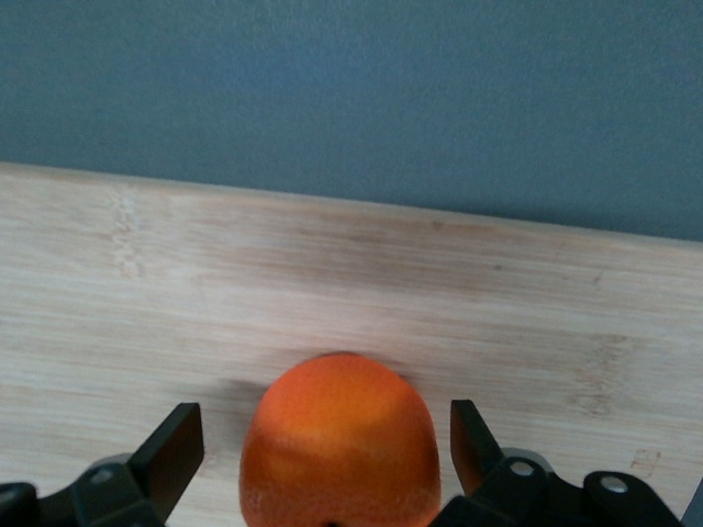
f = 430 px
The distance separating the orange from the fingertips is 3.9 cm.
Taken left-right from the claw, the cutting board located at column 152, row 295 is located 6.7 cm left.
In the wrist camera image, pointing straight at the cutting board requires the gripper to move up.
